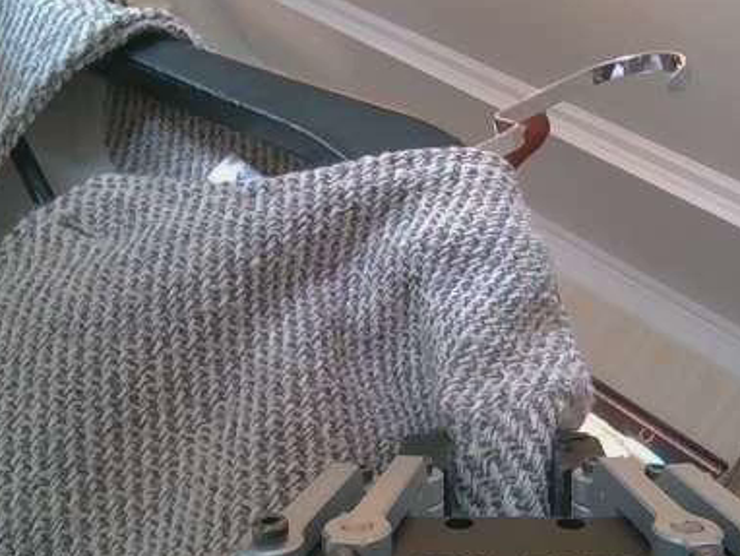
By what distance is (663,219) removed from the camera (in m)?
3.194

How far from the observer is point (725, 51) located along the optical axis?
2.286m

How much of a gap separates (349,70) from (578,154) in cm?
170.1

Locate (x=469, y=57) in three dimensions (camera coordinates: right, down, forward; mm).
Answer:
(473, -1040, 3541)

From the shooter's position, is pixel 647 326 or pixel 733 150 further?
pixel 647 326

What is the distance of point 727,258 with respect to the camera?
3072mm

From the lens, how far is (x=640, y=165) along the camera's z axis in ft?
9.948

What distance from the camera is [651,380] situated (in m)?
3.621

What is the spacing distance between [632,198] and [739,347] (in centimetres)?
99.7

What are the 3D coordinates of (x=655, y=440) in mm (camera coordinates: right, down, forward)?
(1342, 767, 3438)

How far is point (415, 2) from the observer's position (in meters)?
3.494

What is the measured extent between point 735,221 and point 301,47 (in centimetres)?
293.4

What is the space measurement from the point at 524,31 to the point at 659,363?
175.6 cm

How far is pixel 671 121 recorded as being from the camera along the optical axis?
2804 mm

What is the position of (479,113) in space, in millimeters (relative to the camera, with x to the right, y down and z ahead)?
(534, -798, 3645)

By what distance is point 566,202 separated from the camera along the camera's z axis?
376.9 cm

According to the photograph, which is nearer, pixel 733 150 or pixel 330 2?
pixel 733 150

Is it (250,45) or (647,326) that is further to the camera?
(250,45)

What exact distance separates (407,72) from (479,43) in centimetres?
58.9

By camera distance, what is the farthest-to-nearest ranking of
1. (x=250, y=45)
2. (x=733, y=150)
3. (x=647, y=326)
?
(x=250, y=45), (x=647, y=326), (x=733, y=150)

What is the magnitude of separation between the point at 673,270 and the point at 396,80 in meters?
1.762

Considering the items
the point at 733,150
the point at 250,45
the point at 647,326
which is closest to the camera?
the point at 733,150

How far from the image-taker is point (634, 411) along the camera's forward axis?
3.534 meters
